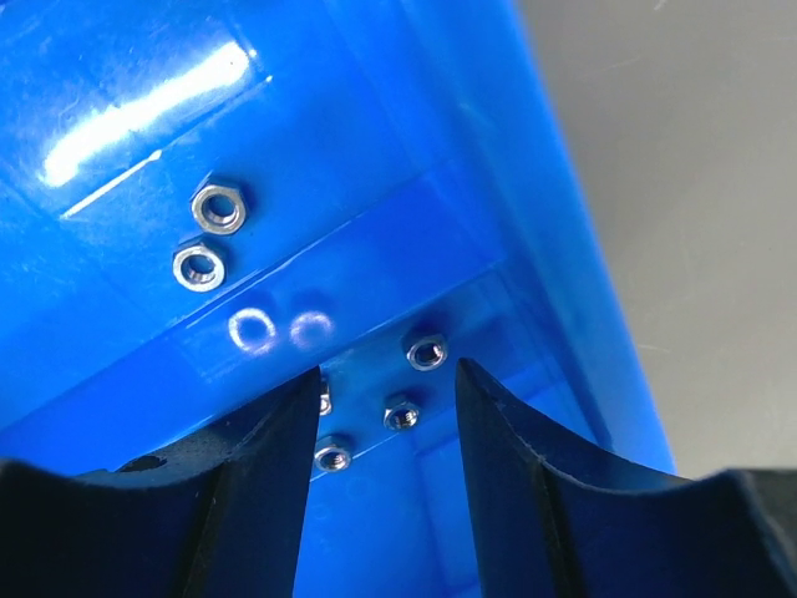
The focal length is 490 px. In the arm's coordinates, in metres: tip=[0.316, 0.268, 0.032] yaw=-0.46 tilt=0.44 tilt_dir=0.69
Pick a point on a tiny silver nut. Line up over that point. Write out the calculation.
Tiny silver nut: at (214, 223)
Where the gripper would land: (374, 332)
Gap right in the image ≈ -0.046 m
Gap up in the image ≈ 0.043 m
Image right, in the arm's axes = (cos(yaw), sin(yaw)) = (cos(-0.46), sin(-0.46)) = (0.896, -0.444)
Image up, in the arm's axes = (-sin(yaw), cos(yaw)) = (0.444, 0.896)
Move = gap right * image right + gap up * image up = -0.046 * (0.896, -0.444) + 0.043 * (0.444, 0.896) = (-0.022, 0.059) m
Target = tip + move = (0.316, 0.268) + (-0.022, 0.059) = (0.294, 0.327) m
Distance to move = sqrt((-0.022)^2 + 0.059^2) = 0.063 m
Lined up before the move (within 0.02 m)? 0.063 >= 0.02, so no
